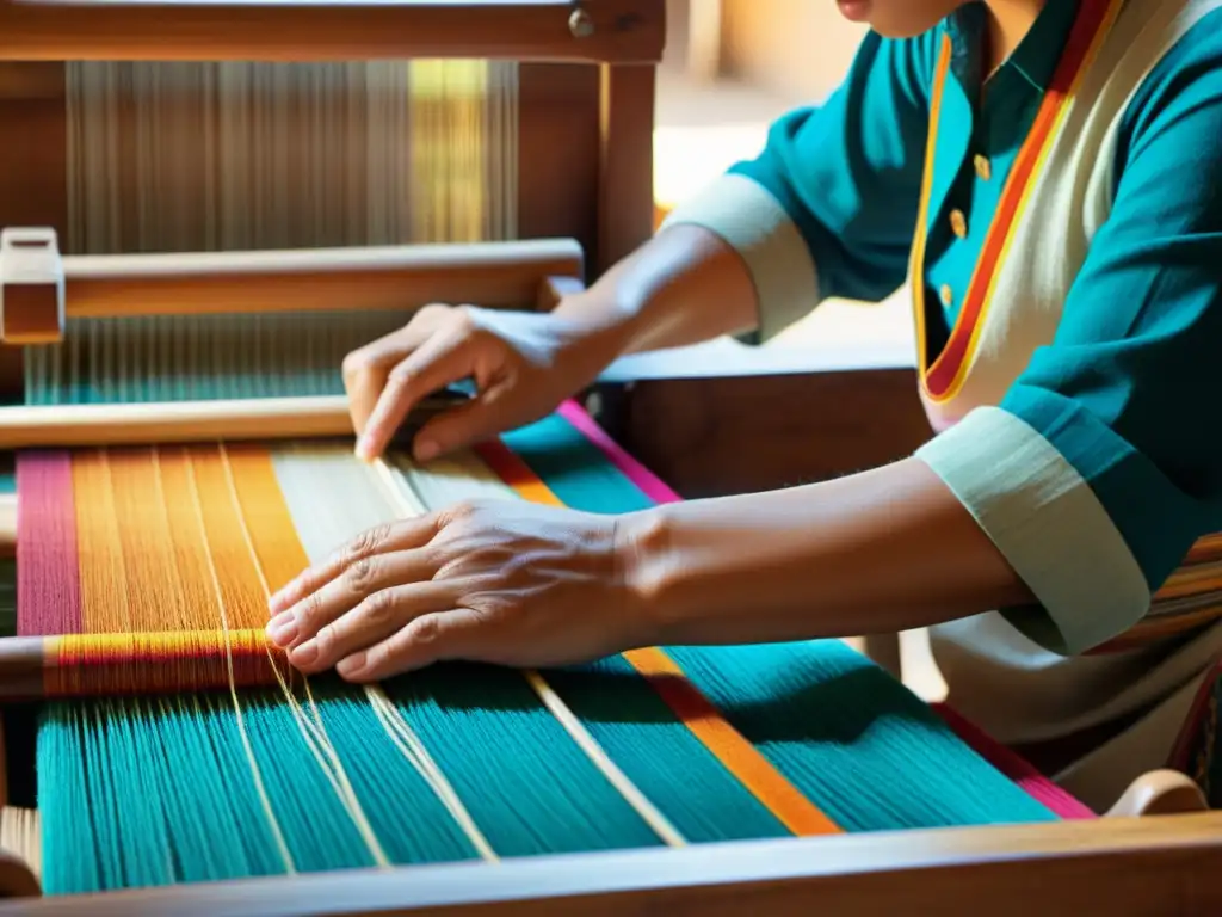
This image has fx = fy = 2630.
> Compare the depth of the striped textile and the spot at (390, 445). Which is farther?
the spot at (390, 445)
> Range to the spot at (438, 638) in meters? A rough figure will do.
1.3 m
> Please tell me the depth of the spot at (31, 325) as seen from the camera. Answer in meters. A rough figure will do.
1.6 m
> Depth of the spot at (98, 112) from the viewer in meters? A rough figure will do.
1.8 m
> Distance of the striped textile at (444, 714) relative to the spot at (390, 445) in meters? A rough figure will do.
0.4 m
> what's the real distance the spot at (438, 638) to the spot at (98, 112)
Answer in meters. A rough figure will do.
0.7 m
